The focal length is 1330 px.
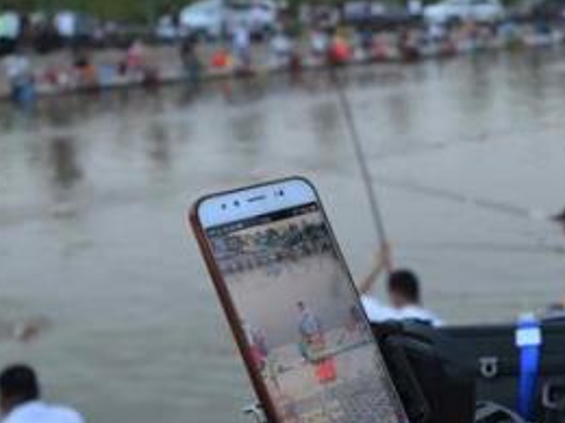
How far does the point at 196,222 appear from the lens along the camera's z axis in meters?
1.33

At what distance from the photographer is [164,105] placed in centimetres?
3248

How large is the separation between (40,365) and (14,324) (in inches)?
60.0

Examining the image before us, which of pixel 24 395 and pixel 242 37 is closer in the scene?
pixel 24 395

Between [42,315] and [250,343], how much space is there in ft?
40.0

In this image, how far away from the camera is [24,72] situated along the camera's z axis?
36210 mm

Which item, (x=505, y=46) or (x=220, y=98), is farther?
(x=505, y=46)

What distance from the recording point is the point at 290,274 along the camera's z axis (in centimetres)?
135

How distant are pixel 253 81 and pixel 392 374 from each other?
37.3 m

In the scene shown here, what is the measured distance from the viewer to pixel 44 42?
161 feet

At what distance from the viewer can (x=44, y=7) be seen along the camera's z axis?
58.3 meters

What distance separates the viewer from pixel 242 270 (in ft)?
4.32

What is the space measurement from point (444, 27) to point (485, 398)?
5371cm

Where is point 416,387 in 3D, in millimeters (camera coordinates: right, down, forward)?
(135, 179, 1351)

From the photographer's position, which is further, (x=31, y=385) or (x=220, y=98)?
(x=220, y=98)

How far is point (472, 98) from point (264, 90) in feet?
23.0

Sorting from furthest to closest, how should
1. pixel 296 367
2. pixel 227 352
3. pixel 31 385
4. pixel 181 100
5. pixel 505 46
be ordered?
pixel 505 46
pixel 181 100
pixel 227 352
pixel 31 385
pixel 296 367

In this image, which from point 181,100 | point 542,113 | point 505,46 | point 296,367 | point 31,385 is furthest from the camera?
point 505,46

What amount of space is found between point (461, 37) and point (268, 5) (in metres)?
13.6

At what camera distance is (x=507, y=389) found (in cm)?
163

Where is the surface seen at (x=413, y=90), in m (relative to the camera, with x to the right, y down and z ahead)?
(3.33, -3.09, 33.62)

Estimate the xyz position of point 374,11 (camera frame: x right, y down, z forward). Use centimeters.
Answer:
(439, -957, 6331)

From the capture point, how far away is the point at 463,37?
49825 millimetres
